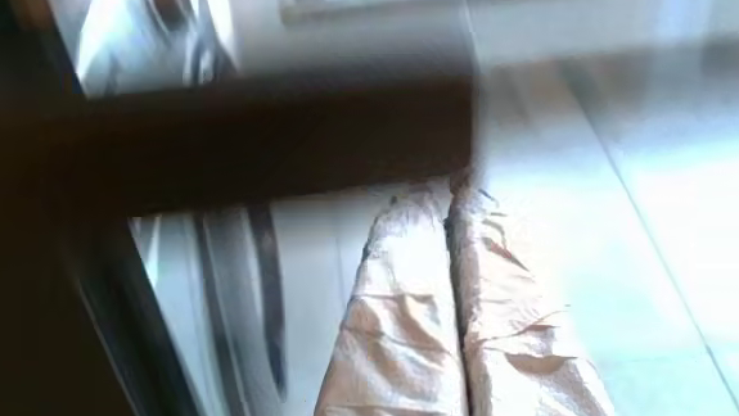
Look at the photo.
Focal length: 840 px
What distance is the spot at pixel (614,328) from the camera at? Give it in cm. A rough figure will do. 134
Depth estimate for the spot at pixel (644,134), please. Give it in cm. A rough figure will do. 167
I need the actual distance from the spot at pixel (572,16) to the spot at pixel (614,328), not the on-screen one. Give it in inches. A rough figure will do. 30
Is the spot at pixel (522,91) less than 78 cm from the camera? nope
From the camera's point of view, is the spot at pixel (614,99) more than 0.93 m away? yep
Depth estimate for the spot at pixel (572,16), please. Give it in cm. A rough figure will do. 181
